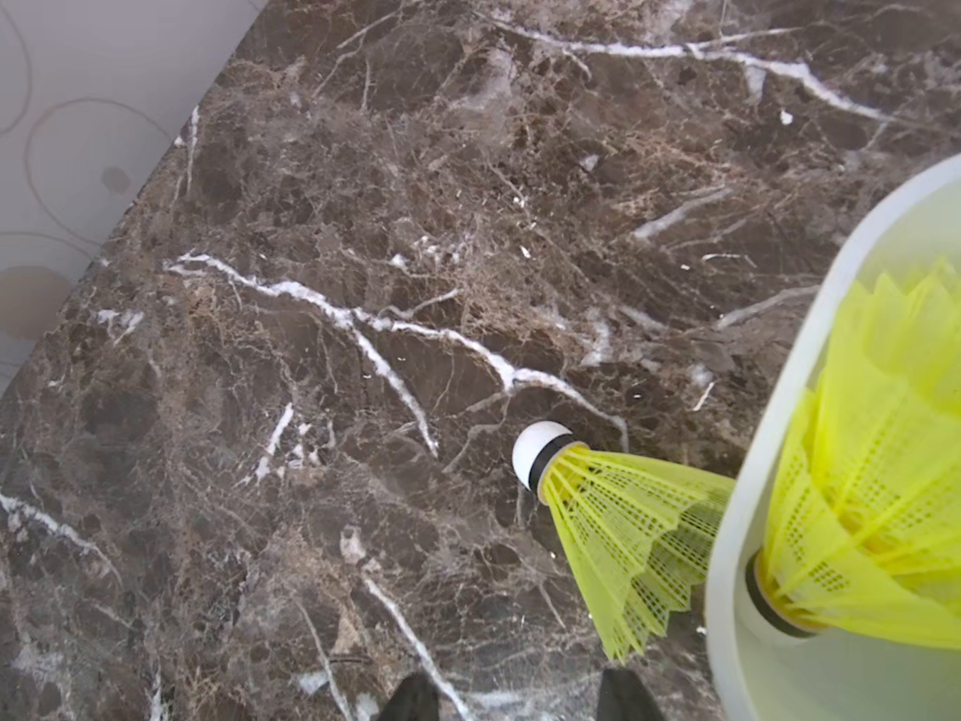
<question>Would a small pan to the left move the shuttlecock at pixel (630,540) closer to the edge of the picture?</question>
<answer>Yes.</answer>
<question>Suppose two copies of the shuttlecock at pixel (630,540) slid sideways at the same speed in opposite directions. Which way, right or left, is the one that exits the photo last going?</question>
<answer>Left.</answer>
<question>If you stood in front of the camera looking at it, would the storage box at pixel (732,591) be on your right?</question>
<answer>No.</answer>
